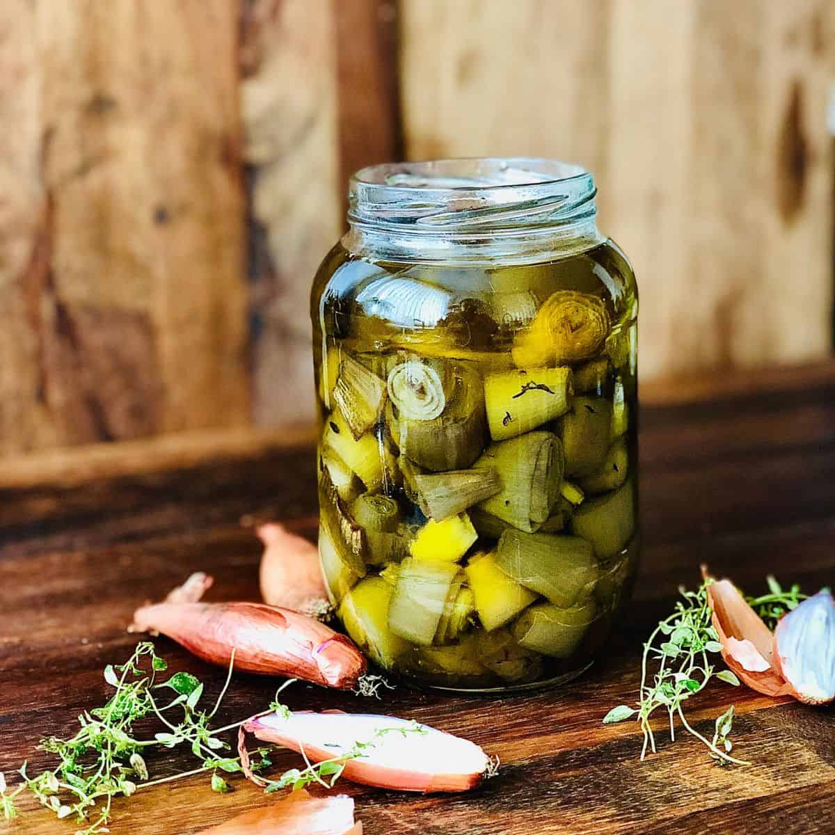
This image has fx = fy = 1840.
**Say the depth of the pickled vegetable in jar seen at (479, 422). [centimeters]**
58.8 cm

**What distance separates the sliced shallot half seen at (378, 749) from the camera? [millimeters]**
569 mm

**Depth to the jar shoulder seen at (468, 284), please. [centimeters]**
59.0 cm

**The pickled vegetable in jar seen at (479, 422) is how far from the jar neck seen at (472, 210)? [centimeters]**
6.8 cm

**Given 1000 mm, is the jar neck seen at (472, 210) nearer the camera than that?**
Yep

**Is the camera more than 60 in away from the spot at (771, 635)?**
Nope

